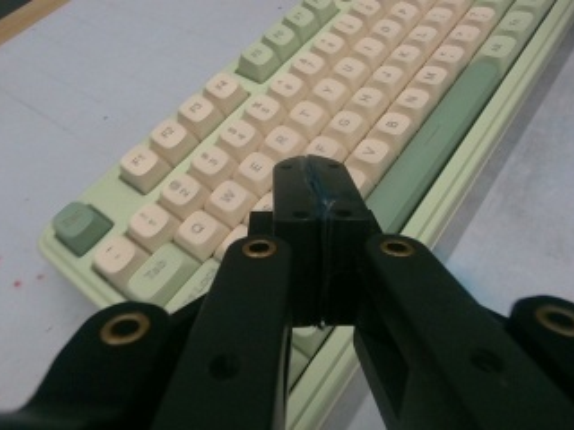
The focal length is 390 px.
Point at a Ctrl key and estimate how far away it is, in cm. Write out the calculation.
Position in the image: (79, 224)
Edge pixels: (62, 243), (95, 210)
Span in pixels = sqrt((95 - 62)^2 + (243 - 210)^2) = 47 px
Real span ≈ 1.9 cm
Distance = focal length * real span / span in pixels = 390 * 1.9 / 47 = 15.8 cm
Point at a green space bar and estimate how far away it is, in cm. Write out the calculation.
Position in the image: (400, 192)
Edge pixels: (418, 133), (449, 155)
Span in pixels = sqrt((449 - 418)^2 + (155 - 133)^2) = 38 px
Real span ≈ 1.6 cm
Distance = focal length * real span / span in pixels = 390 * 1.6 / 38 = 16.4 cm
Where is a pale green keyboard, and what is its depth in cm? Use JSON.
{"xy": [381, 85], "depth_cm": 19.1}
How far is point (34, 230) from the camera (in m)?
0.214
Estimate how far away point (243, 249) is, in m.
0.079
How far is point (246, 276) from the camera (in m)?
0.071
